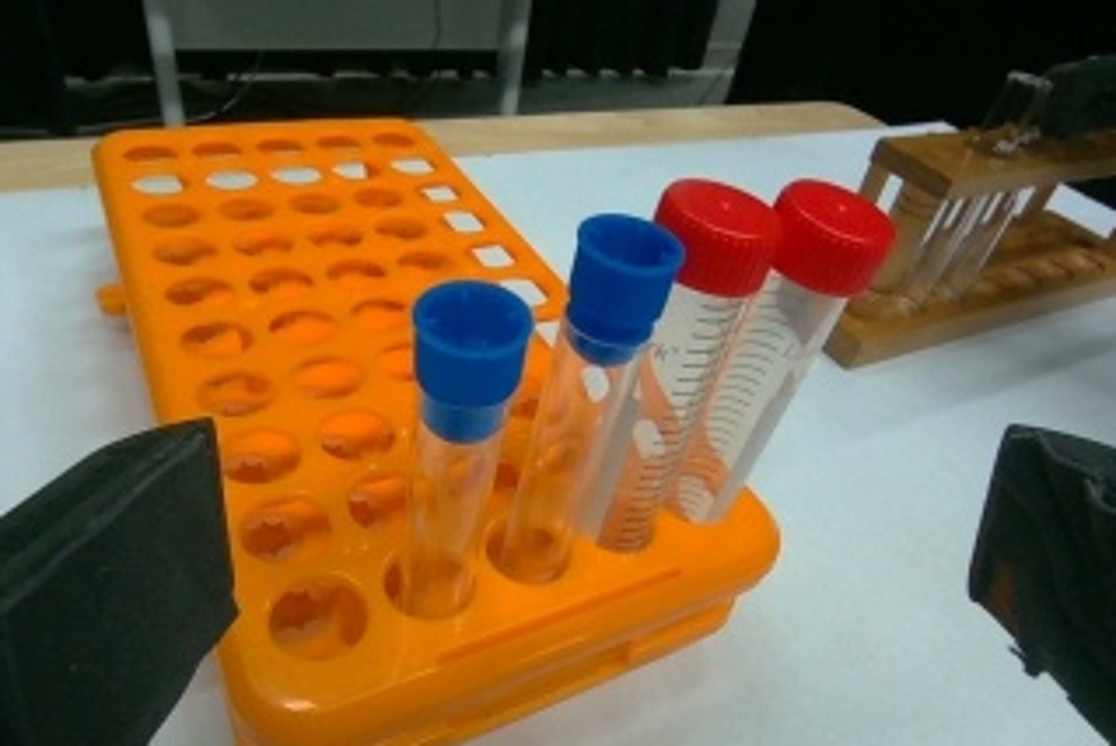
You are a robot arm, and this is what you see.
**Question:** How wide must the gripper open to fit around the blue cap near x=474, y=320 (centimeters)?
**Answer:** roughly 1.4 cm

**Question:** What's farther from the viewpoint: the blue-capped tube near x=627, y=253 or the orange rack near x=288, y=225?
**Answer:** the orange rack

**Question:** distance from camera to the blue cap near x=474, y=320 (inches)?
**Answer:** roughly 4.1 in

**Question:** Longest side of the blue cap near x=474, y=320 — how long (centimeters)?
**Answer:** roughly 2.2 cm

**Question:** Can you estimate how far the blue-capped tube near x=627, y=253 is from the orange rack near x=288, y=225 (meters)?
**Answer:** roughly 0.162 m

